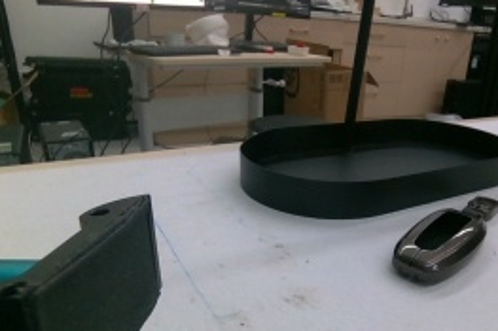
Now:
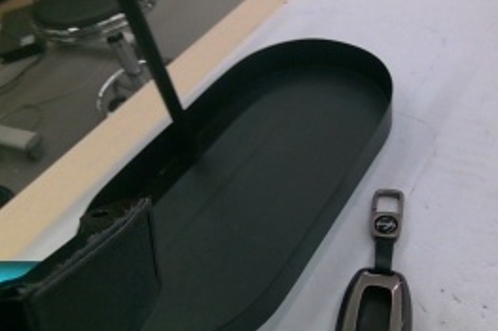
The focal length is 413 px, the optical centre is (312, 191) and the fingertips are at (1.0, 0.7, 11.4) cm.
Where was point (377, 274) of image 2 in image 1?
[461, 215]
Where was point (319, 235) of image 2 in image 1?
[420, 199]
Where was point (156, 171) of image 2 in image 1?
[316, 147]
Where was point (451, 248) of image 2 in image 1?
out of view
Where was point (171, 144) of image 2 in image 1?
[334, 138]
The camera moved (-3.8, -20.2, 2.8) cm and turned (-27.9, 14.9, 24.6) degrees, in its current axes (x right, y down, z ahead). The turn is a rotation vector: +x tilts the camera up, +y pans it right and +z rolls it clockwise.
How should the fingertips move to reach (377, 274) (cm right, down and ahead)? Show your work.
Same point in image 1: (461, 215)
Lens distortion: small
Without the rotation = (461, 215) rotated by (27.9, -14.9, -24.6) degrees = (311, -36)
Parallax in y = -36 − 274 = -310 px
Pixels from centre = -36 − 191 = -227 px
Depth = (focal length × move down − pixels from centre × move ahead) ÷ parallax = (413 × (-20.2) − (-227) × 2.8) ÷ (-310) = (-8342.6 − (-635.6)) ÷ (-310) = -7707 ÷ (-310) = 24.9 cm
Right of the camera = (x − centre x) × depth ÷ focal length = (377 − 312) × 24.9 ÷ 413 = 3.9 cm
Down from the camera = (y − centre y) × depth ÷ focal length = (274 − 191) × 24.9 ÷ 413 = 5.0 cm
Offset = (right, down, depth) − fingertips = (3.9, 5.0, 24.9) − (1.0, 0.7, 11.4) = (2.9, 4.3, 13.5) cm
Between the fingers? no
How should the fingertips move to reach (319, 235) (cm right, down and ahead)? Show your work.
Same point in image 1: (420, 199)
Lens distortion: small
Without the rotation = (420, 199) rotated by (27.9, -14.9, -24.6) degrees = (265, -38)
Parallax in y = -38 − 235 = -273 px
Pixels from centre = -38 − 191 = -229 px
Depth = (focal length × move down − pixels from centre × move ahead) ÷ parallax = (413 × (-20.2) − (-229) × 2.8) ÷ (-273) = (-8342.6 − (-641.2)) ÷ (-273) = -7701.4 ÷ (-273) = 28.2 cm
Right of the camera = (x − centre x) × depth ÷ focal length = (319 − 312) × 28.2 ÷ 413 = 0.5 cm
Down from the camera = (y − centre y) × depth ÷ focal length = (235 − 191) × 28.2 ÷ 413 = 3.0 cm
Offset = (right, down, depth) − fingertips = (0.5, 3.0, 28.2) − (1.0, 0.7, 11.4) = (-0.5, 2.3, 16.8) cm
Between the fingers? no
